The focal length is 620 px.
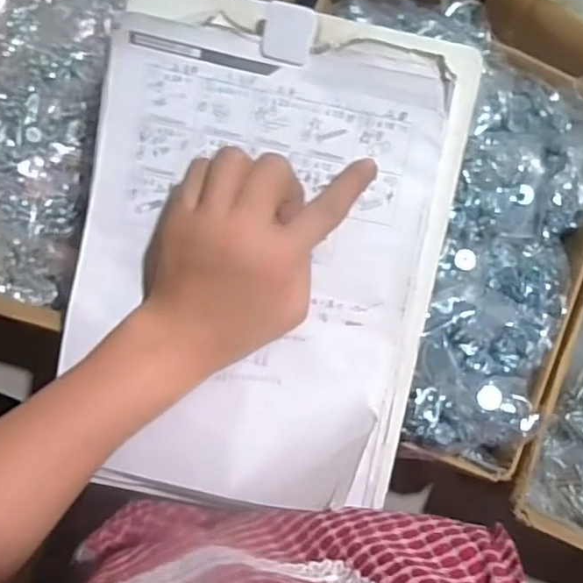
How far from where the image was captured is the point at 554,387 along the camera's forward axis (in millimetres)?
432

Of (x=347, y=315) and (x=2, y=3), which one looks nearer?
(x=347, y=315)

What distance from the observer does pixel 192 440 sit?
398mm

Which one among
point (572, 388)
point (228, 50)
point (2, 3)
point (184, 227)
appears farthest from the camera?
point (2, 3)

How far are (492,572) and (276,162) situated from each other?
0.250 metres

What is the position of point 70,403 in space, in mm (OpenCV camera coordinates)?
(-123, 66, 362)

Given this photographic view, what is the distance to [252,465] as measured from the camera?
1.266 feet

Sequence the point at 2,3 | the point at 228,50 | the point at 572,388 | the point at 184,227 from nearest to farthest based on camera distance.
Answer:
the point at 184,227
the point at 228,50
the point at 572,388
the point at 2,3

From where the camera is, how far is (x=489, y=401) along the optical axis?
40.4 cm

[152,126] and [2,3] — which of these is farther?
[2,3]

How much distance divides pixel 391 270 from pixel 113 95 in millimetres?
203

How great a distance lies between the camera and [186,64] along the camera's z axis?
409mm

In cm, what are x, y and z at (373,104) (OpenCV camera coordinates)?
(5.4, -11.5, 39.8)

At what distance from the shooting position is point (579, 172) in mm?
462

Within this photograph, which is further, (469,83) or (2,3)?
(2,3)

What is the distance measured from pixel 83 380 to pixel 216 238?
11.1cm

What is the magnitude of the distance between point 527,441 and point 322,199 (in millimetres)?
229

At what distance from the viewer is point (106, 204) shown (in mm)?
416

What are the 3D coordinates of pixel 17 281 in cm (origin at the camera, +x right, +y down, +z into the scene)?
(-19.9, -0.4, 48.6)

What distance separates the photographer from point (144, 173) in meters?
0.415

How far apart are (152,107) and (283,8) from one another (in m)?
0.102

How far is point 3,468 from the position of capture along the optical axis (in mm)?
340
